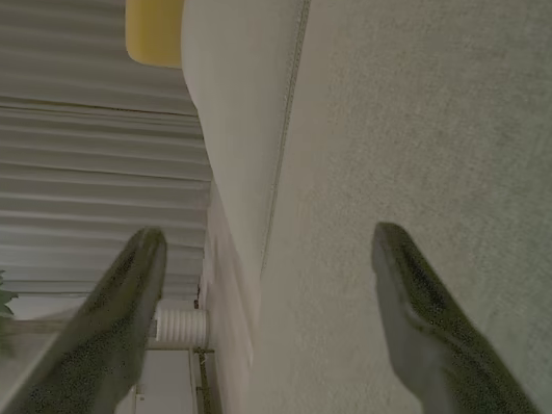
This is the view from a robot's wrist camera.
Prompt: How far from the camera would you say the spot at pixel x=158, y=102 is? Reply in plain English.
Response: Looking through the camera, the spot at pixel x=158, y=102 is about 12.2 ft away.

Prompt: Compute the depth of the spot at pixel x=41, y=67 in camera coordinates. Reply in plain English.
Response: Relative to the camera, the spot at pixel x=41, y=67 sits at a depth of 11.5 ft.

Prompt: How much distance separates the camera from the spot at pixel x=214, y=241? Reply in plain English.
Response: The spot at pixel x=214, y=241 appears at a camera distance of 11.8 ft.

